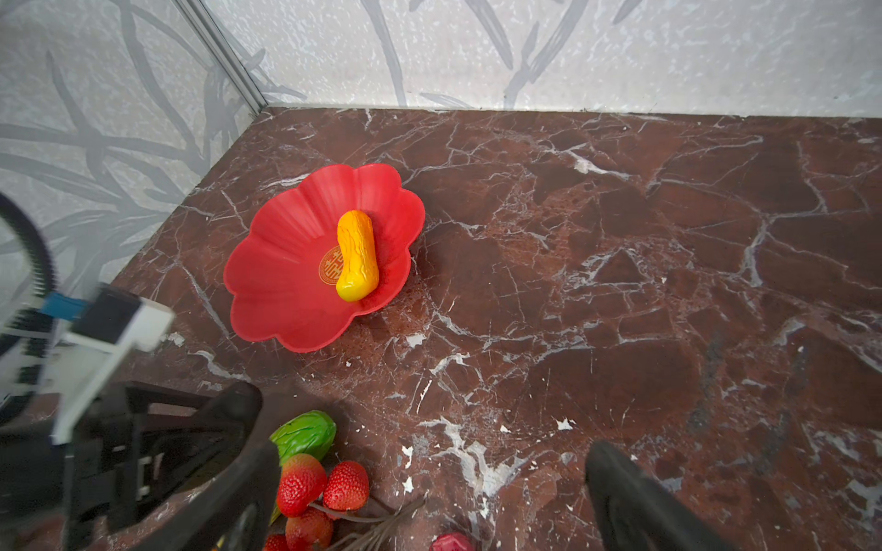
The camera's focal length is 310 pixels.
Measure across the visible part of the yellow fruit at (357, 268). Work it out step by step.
Real size ≈ 11.2 cm
Edges: (357, 210), (357, 300)
Apparent size = 300 - 210 = 90 px
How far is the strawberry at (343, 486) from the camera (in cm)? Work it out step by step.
Real size ≈ 3.3 cm
Edges: (327, 486), (369, 486)
Apparent size = 369 - 327 = 42 px
Depth = focal length × real size / apparent size = 310 × 3.3 / 42 = 24.4 cm
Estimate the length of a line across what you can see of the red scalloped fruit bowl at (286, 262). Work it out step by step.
Real size ≈ 24.5 cm
Edges: (230, 319), (413, 193)
Apparent size = √((413 - 230)² + (319 - 193)²) = 222 px
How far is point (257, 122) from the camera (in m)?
0.667
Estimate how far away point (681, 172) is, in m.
0.356
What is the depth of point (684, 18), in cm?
35.3
